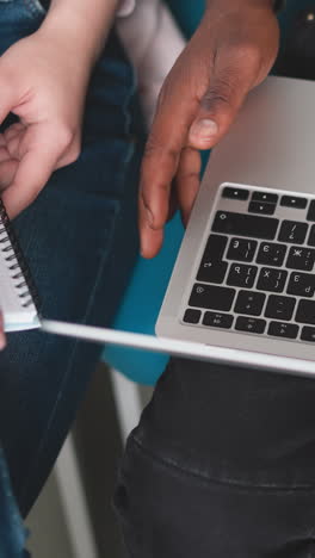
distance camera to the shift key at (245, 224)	82.2 centimetres
